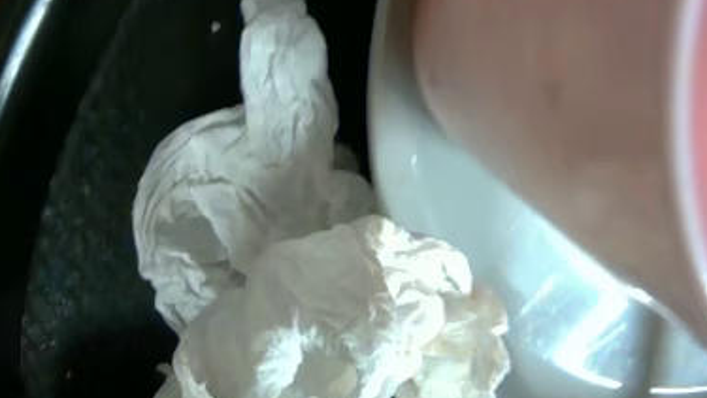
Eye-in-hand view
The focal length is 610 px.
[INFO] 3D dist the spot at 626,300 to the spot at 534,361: 0.028 metres
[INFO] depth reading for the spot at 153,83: 0.116 metres
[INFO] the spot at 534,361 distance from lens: 0.146 metres
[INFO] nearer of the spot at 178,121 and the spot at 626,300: the spot at 178,121
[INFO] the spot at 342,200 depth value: 0.117 metres
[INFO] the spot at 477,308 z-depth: 0.111 metres
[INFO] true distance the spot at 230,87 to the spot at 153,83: 0.015 metres
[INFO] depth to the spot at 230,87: 0.120 metres
